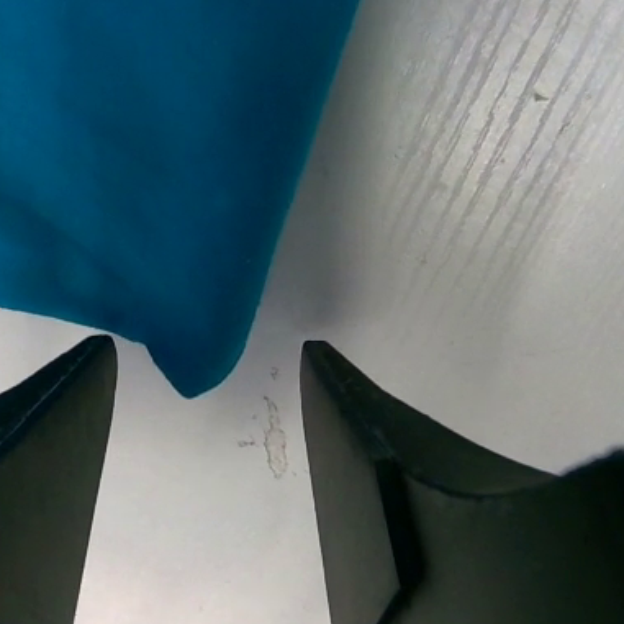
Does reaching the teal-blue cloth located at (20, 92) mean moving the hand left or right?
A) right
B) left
B)
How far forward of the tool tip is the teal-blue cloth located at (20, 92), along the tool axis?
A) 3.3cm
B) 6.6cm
A)
